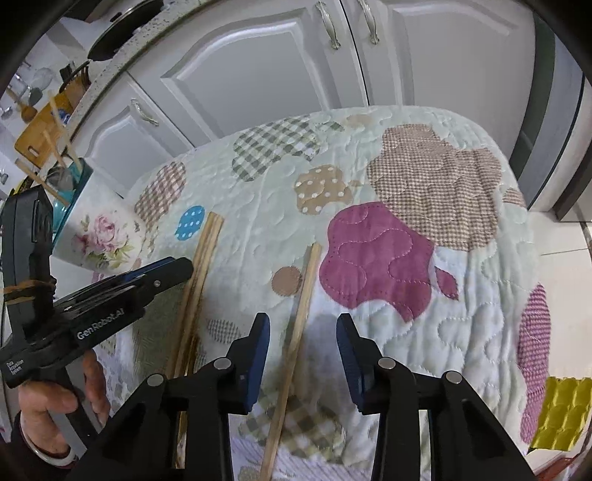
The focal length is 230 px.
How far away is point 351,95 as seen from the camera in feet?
1.198

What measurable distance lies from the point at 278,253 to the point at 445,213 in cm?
12.1

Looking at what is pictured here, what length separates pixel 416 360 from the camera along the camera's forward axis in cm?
10.5

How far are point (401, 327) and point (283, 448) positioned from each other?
104mm

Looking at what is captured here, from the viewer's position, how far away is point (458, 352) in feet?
0.319

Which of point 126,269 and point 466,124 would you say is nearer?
point 466,124

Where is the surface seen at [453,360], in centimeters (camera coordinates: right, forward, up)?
(8.6, 9.7, -5.4)

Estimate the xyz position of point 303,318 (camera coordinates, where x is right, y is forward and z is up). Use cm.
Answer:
(0.3, 13.8, -3.4)

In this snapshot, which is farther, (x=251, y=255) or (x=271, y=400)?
(x=251, y=255)

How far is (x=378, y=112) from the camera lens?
0.610 ft

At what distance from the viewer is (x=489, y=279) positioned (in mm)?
103

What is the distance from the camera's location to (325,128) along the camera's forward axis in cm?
19.8

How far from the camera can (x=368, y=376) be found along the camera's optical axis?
0.072 metres

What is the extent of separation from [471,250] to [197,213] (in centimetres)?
24.1

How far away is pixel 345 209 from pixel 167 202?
0.227 meters

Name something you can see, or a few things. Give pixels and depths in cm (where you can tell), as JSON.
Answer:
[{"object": "yellow cloth", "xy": [562, 411]}, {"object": "floral cup", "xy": [104, 237], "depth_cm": 18.3}]

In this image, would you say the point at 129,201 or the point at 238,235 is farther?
the point at 129,201

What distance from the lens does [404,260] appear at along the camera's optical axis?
5.11 inches
